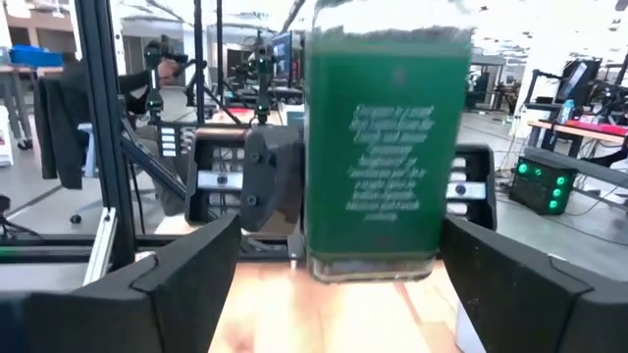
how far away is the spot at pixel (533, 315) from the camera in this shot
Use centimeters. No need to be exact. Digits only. 7
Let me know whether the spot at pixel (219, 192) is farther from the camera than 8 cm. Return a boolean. true
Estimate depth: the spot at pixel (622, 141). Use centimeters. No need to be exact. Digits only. 255
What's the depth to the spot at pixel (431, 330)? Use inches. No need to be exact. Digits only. 18
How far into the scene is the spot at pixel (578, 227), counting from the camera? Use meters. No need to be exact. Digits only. 2.80
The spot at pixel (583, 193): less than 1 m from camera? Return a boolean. false
